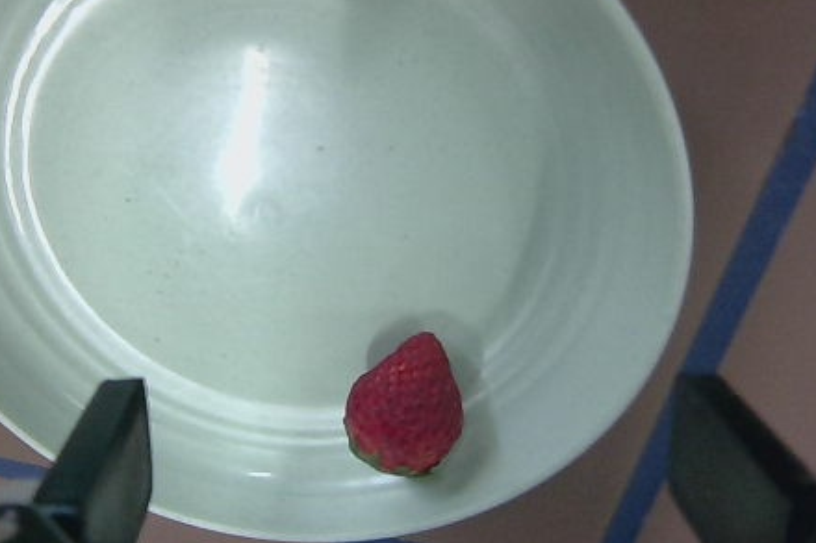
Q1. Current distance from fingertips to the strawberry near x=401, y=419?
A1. 2.7 in

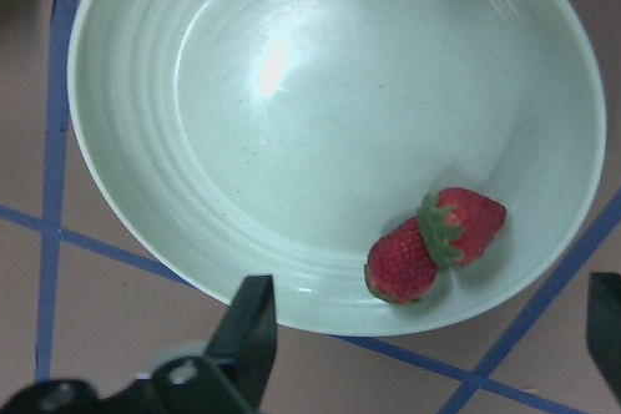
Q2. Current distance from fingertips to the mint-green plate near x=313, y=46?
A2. 4.0 in

